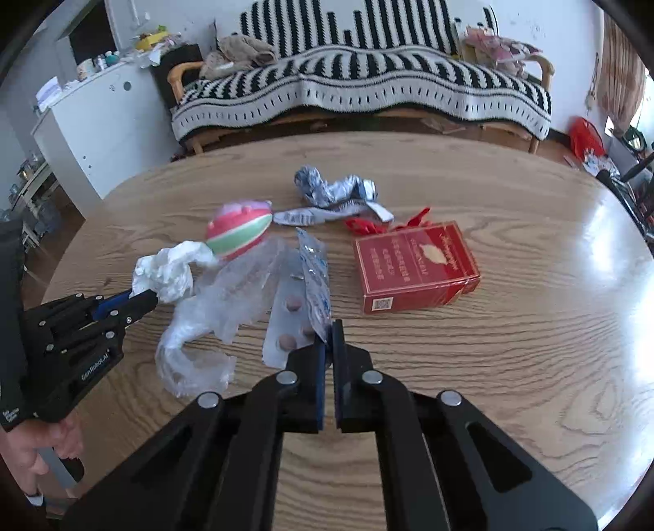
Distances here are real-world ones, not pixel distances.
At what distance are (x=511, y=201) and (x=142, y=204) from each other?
0.533 m

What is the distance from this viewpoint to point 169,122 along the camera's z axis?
121.4 centimetres

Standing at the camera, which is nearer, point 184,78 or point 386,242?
point 386,242

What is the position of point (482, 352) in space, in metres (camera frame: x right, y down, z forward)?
(0.110, 0.060, 0.147)

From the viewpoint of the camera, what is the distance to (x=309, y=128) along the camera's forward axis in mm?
1287

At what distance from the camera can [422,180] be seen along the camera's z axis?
0.259 metres

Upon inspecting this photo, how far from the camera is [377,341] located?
166mm

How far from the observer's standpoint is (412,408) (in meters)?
0.062

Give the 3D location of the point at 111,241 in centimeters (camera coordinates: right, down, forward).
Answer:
(-34.4, -4.1, 28.9)

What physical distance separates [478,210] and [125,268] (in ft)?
1.382

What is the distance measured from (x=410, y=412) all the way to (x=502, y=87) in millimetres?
1067

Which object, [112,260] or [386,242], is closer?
[386,242]

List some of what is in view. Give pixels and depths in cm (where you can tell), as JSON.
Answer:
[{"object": "silver pill blister pack", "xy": [303, 294]}, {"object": "clear plastic bag", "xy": [213, 319]}, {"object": "crumpled silver-blue wrapper", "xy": [335, 192], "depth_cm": 22.3}, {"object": "red ribbon scrap", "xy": [368, 225], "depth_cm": 20.2}, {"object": "striped blanket", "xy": [360, 86], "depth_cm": 69.6}, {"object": "red box", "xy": [413, 266], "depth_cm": 16.7}]

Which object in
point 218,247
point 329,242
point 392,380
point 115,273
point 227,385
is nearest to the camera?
point 392,380

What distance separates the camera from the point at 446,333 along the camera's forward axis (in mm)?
161

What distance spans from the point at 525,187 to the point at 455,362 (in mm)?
259

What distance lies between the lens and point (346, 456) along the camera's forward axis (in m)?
0.123

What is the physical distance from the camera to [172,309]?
20.2cm
